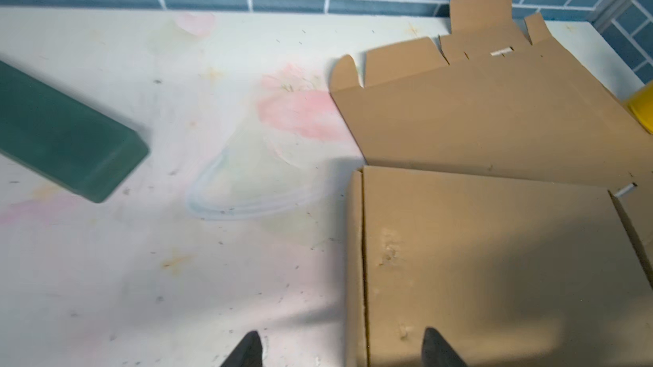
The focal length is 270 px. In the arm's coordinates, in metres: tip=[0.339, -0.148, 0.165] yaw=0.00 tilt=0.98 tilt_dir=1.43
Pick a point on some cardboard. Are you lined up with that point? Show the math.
Cardboard: pixel (506, 263)
Spot straight below the gripper: (300, 343)
Gap right in the picture ≈ 0.170 m
Gap up in the picture ≈ 0.054 m
Picture right, in the arm's axes = (cos(yaw), sin(yaw)) = (cos(0.00), sin(0.00)) = (1.000, 0.000)
Picture up, in the arm's axes = (-sin(yaw), cos(yaw)) = (0.000, 1.000)
Move = gap right × picture right + gap up × picture up = 0.170 × (1.000, 0.000) + 0.054 × (0.000, 1.000) = (0.170, 0.054) m
Goal = tip + move = (0.339, -0.148) + (0.170, 0.054) = (0.509, -0.094) m
Distance to move = √(0.170² + 0.054²) = 0.178 m
Lined up (within 0.02 m)? 0.178 ≥ 0.02, so no
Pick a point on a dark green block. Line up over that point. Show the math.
Dark green block: pixel (29, 121)
Spot straight below the gripper: (300, 343)
Gap right in the picture ≈ -0.257 m
Gap up in the picture ≈ 0.169 m
Picture right, in the arm's axes = (cos(yaw), sin(yaw)) = (cos(0.00), sin(0.00)) = (1.000, 0.000)
Picture up, in the arm's axes = (-sin(yaw), cos(yaw)) = (0.000, 1.000)
Move = gap right × picture right + gap up × picture up = -0.257 × (1.000, 0.000) + 0.169 × (0.000, 1.000) = (-0.257, 0.169) m
Goal = tip + move = (0.339, -0.148) + (-0.257, 0.169) = (0.082, 0.021) m
Distance to move = √((-0.257)² + 0.169²) = 0.308 m
Lined up to begin with (within 0.02 m)? 0.308 ≥ 0.02, so no
